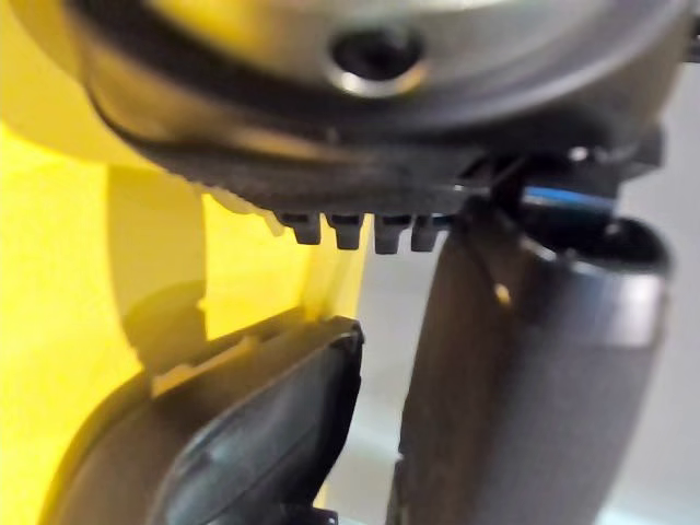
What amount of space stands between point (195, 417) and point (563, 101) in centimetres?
8.8

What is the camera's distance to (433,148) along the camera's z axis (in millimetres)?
47

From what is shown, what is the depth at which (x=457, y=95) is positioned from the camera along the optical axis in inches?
1.64

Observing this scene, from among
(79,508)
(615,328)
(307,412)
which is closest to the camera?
(615,328)

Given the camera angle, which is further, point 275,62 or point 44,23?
point 44,23

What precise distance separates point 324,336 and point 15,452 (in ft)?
0.30

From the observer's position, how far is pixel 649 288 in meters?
0.04

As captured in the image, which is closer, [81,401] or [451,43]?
[451,43]

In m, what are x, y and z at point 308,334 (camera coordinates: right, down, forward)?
(-0.020, 0.019, 0.118)

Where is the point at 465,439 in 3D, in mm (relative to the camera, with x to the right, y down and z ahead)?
(15, 24, 49)

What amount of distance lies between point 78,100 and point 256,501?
0.395ft

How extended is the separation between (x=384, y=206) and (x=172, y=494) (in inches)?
2.91

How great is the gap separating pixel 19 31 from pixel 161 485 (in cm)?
10.5

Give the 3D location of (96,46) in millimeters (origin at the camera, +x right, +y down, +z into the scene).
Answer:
(-35, -31, 43)

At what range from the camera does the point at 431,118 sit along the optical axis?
0.04 metres

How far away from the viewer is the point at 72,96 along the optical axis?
0.08 meters

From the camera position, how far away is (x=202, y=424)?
0.237ft

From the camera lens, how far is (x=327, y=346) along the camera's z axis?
11.6 cm

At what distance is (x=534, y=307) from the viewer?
3.8 cm

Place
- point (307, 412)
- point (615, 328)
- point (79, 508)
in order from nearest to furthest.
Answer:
point (615, 328) < point (79, 508) < point (307, 412)

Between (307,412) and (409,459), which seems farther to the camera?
(307,412)

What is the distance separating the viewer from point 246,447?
8.8cm

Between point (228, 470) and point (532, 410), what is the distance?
0.251ft
